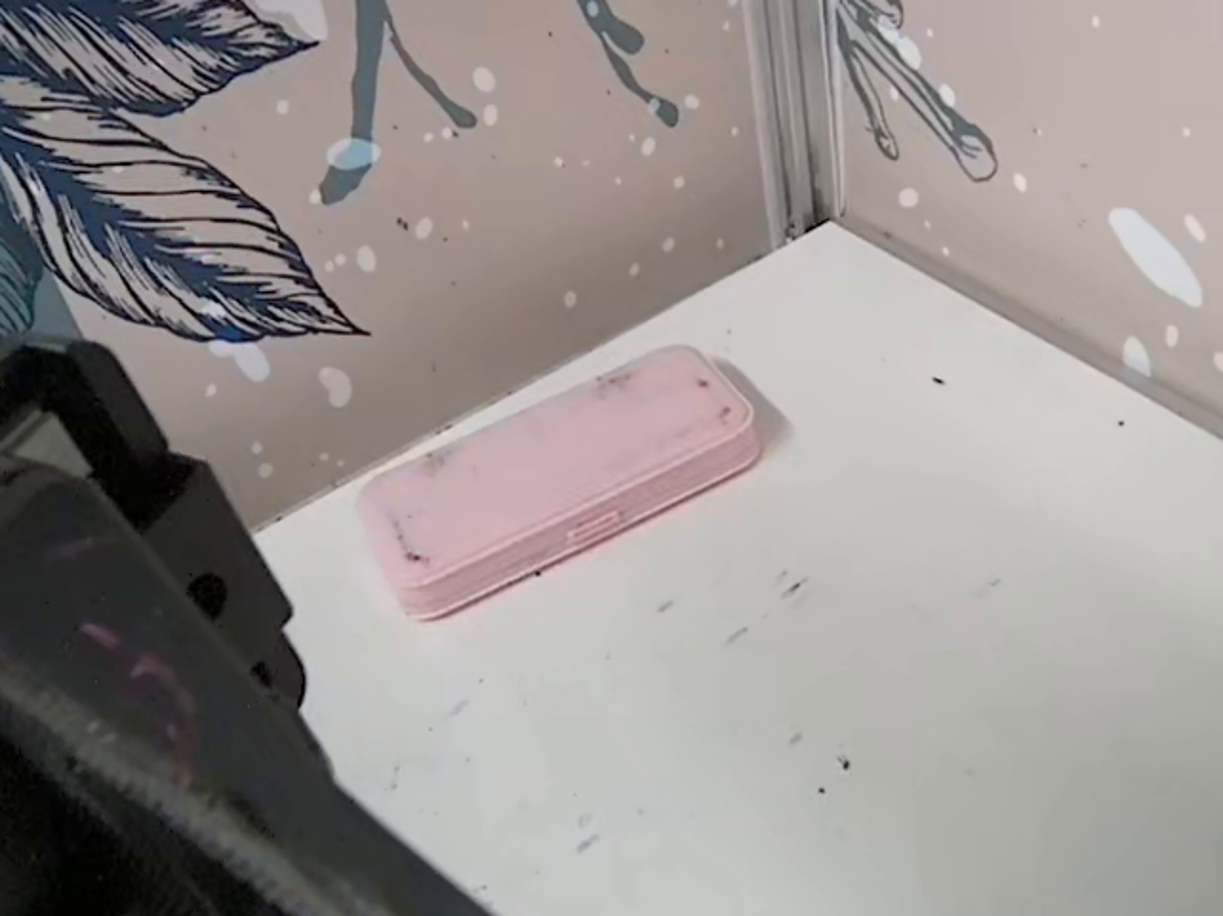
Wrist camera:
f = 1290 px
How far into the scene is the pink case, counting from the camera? Approximately 0.658 m.
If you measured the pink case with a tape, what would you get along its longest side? Approximately 0.203 m.
